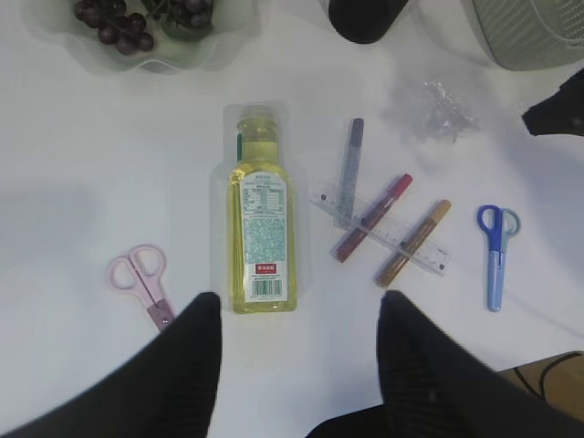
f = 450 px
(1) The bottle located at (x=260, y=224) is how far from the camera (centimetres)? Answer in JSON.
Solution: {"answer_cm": 40.2}
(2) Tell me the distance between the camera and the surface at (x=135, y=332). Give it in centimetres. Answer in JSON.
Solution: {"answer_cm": 41.4}
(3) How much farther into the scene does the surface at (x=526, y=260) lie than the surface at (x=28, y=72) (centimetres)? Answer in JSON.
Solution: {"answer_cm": 8.5}
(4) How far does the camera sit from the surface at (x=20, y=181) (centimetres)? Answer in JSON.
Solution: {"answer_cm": 42.2}
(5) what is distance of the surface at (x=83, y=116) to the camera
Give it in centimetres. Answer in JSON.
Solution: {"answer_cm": 45.0}
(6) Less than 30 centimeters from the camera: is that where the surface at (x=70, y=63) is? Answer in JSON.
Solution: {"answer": false}
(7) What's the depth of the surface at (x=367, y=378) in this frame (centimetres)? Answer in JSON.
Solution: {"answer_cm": 45.5}
